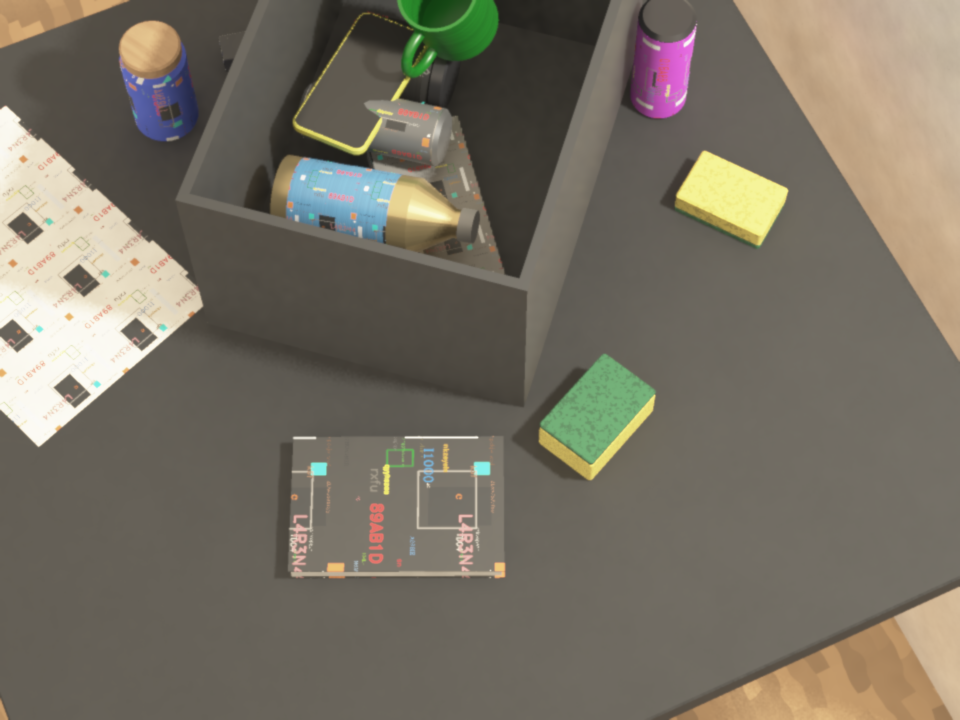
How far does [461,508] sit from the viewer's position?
185.2cm

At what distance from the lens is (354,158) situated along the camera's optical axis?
2.025m

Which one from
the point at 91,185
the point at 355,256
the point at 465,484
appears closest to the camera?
the point at 355,256

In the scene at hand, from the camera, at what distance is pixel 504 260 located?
6.481 ft

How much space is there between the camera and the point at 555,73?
206.7 cm

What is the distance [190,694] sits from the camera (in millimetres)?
1796

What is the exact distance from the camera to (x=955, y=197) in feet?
6.553

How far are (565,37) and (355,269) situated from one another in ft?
1.428

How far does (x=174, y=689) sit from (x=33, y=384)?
1.048 feet

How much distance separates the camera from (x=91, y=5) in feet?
10.018

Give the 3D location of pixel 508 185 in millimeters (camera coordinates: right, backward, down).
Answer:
(27, -2011, -164)

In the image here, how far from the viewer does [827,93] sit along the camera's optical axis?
2189 millimetres

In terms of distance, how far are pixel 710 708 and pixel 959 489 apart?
0.790 m

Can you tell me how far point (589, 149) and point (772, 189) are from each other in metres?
0.196

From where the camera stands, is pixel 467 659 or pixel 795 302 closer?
pixel 467 659

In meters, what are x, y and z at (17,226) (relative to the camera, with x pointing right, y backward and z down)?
(-0.431, -1.998, -0.125)
